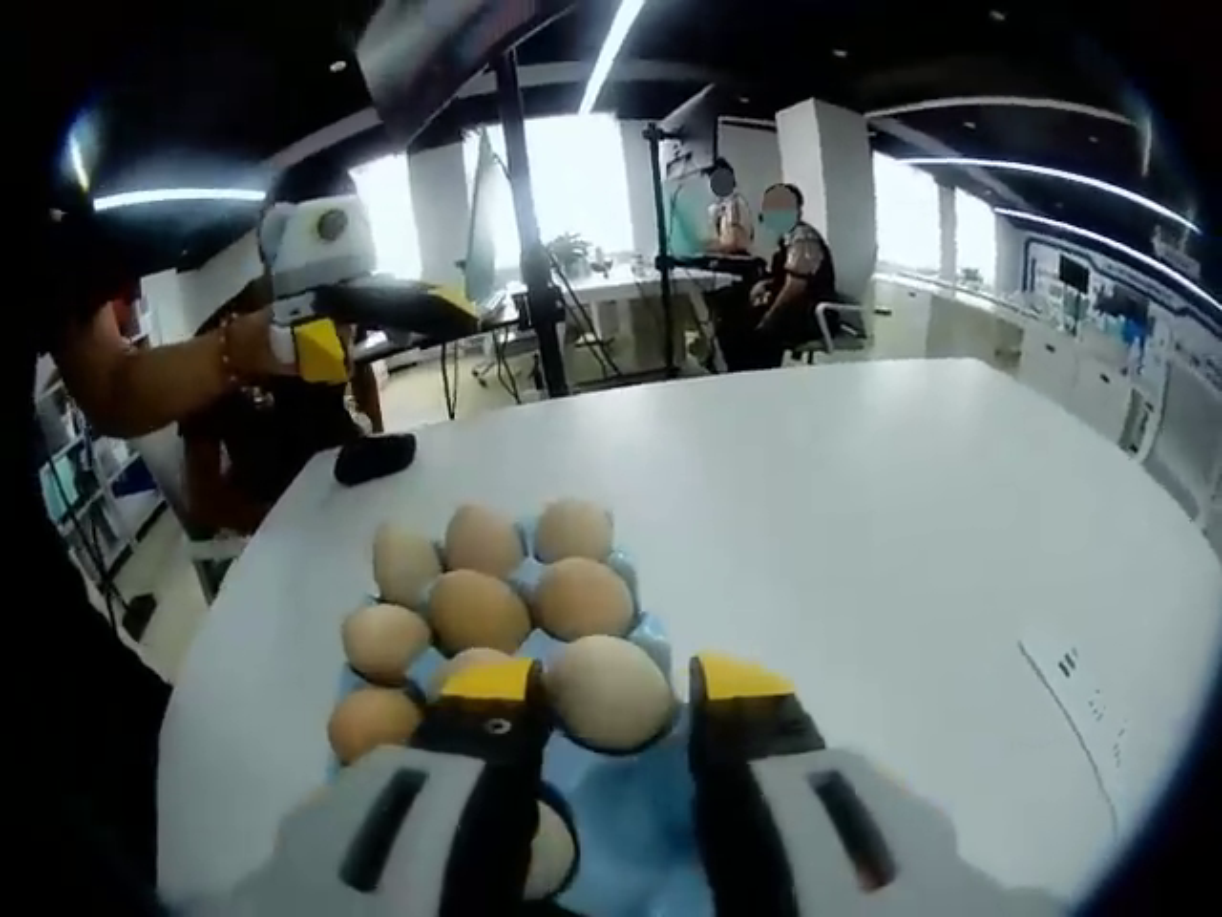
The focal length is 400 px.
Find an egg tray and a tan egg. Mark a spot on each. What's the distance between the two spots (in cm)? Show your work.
Egg tray: pixel (587, 778), depth ≈ 9.9 cm
Tan egg: pixel (583, 600), depth ≈ 15.3 cm
Gap in the image plane ≈ 4.5 cm
Depth gap = 15.3 − 9.9 = 5.4 cm
Distance = √(gap in the image plane² + depth gap²) = √(4.5² + 5.4²) = 7.0 cm
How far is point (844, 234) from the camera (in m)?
2.895
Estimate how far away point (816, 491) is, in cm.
27.0
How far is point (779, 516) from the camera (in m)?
0.253
